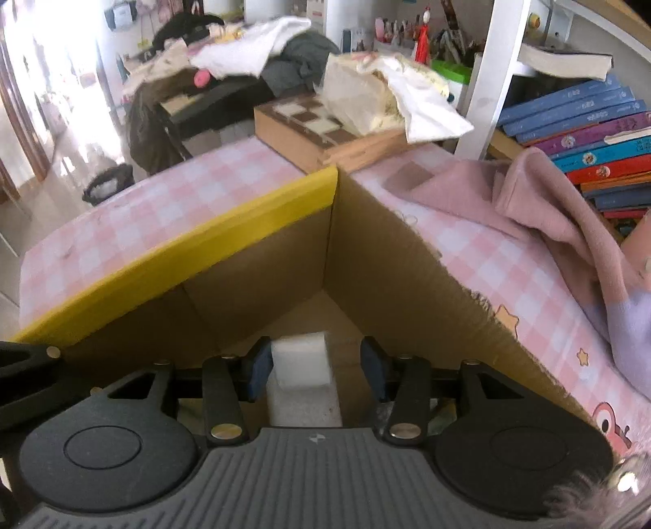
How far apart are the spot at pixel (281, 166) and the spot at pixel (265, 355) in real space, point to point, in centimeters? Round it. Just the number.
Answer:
28
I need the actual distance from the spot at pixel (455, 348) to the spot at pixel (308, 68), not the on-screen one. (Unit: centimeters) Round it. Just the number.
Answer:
50
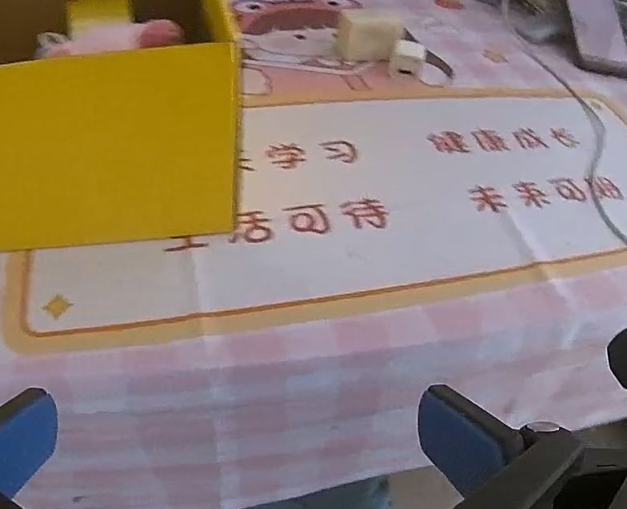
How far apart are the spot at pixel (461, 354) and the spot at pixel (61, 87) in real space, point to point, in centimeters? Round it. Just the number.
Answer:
24
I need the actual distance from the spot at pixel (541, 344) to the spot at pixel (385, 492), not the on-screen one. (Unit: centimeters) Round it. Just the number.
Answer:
67
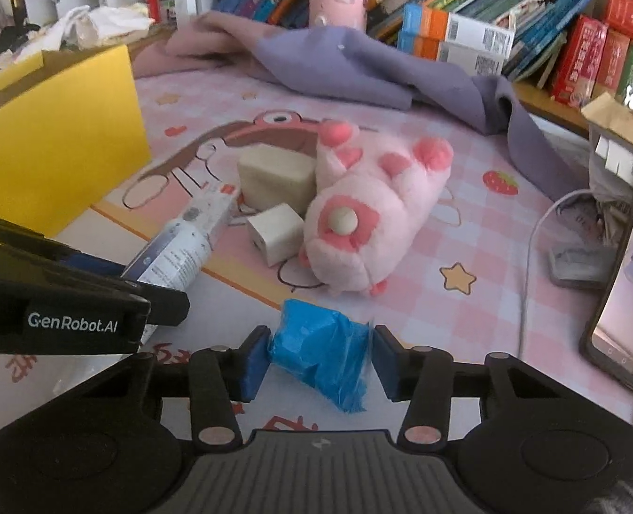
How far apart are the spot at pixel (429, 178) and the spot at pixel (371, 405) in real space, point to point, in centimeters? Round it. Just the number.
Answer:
12
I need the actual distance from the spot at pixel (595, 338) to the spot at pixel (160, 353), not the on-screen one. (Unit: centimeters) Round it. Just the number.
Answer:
26
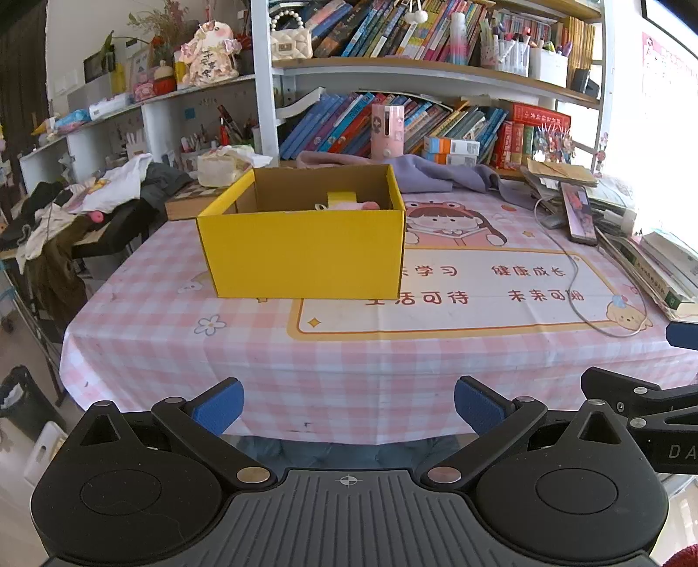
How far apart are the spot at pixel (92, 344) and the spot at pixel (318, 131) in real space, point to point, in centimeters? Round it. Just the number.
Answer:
74
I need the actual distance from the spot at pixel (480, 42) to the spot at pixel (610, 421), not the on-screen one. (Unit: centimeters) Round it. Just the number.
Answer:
94
